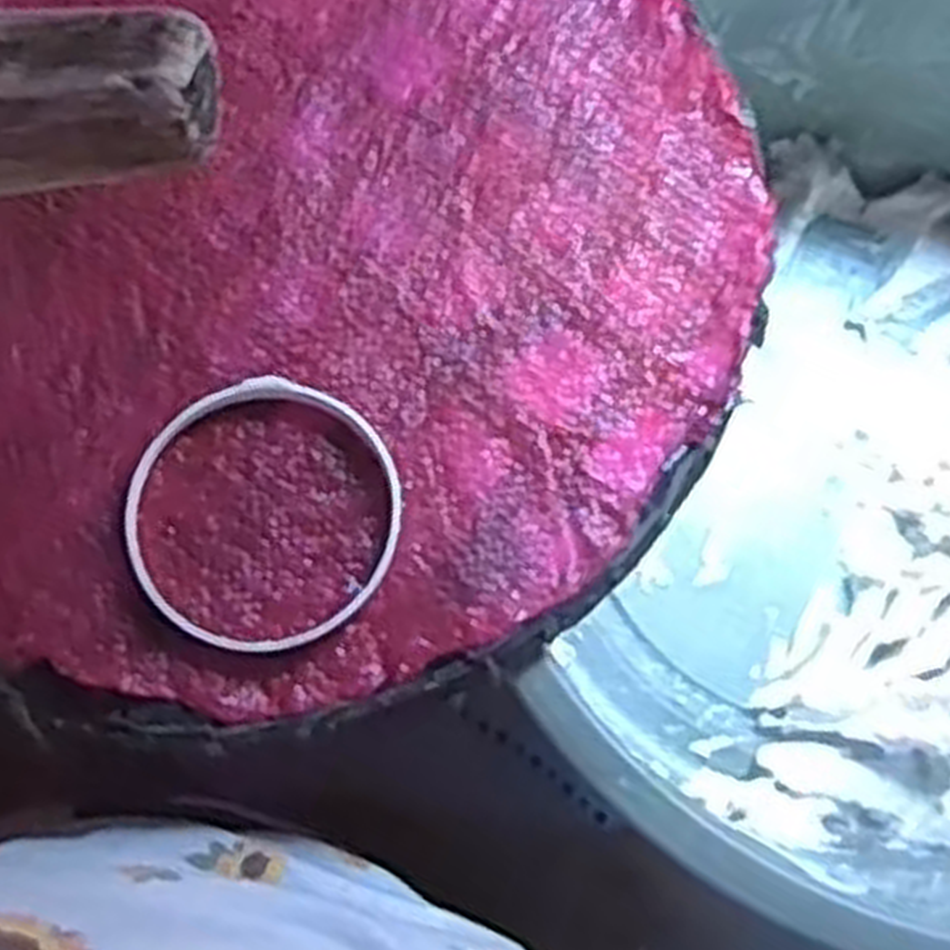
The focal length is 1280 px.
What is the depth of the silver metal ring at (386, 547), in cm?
41.7
